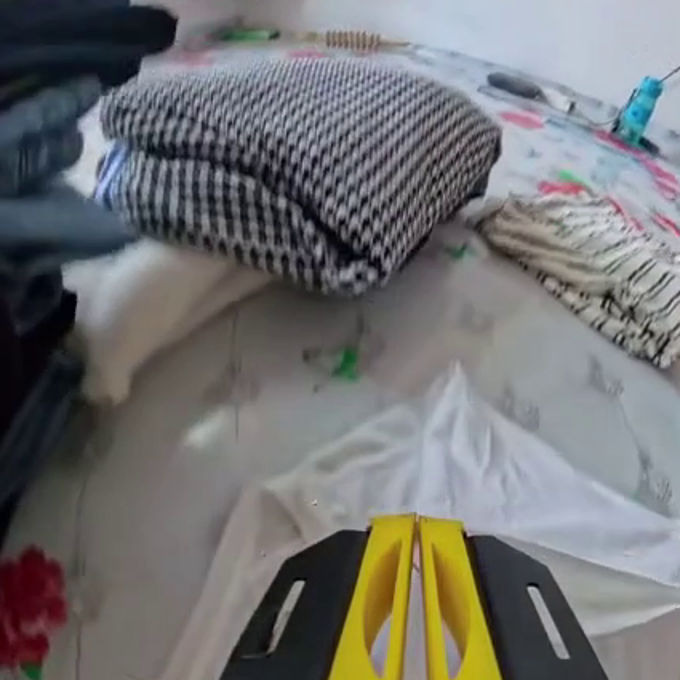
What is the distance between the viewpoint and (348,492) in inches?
10.92

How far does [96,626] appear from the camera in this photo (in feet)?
0.703

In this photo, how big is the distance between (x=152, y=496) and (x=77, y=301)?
148 millimetres

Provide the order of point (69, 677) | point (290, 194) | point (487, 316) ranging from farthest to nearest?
point (487, 316) → point (290, 194) → point (69, 677)

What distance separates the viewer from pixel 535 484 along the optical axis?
28.5cm

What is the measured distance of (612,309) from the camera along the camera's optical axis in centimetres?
44.3

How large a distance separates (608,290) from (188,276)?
1.359ft

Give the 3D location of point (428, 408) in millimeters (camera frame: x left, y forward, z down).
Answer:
(-64, 328, 49)

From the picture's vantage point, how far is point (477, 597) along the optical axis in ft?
0.258

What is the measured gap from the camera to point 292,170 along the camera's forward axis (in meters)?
0.334

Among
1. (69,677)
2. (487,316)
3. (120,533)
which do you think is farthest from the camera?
(487,316)

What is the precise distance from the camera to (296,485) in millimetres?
279

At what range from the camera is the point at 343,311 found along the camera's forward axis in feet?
1.392

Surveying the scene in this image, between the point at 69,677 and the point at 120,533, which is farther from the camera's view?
the point at 120,533

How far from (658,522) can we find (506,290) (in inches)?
11.22

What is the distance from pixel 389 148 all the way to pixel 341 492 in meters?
0.264

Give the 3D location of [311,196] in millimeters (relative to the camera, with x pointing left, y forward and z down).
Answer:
(22, 331, -103)

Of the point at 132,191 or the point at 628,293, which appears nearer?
the point at 132,191

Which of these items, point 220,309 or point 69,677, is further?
point 220,309

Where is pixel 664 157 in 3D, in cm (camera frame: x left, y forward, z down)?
(-99.3, 126.6, -70.8)

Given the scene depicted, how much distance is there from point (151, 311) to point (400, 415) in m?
0.193

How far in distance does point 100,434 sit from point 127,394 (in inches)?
1.52

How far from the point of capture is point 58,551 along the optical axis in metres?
0.249
